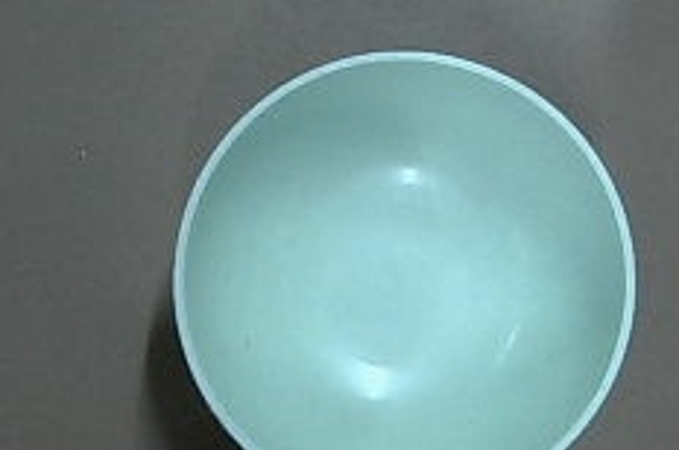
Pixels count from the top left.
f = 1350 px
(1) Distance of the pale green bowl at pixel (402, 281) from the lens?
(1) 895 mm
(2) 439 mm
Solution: 2
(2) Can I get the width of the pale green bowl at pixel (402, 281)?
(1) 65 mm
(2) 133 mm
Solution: 2
